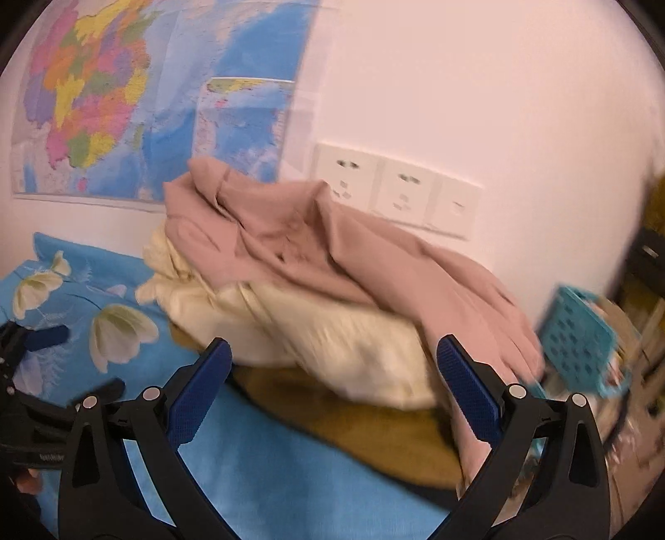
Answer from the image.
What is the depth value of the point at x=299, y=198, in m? 0.289 meters
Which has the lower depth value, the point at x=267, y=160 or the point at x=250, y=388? the point at x=250, y=388
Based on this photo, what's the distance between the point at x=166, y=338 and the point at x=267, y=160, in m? 0.302 meters
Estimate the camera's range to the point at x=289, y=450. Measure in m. 0.233 meters
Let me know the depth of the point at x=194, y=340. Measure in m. 0.247 meters
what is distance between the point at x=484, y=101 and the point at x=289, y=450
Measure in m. 0.535 meters
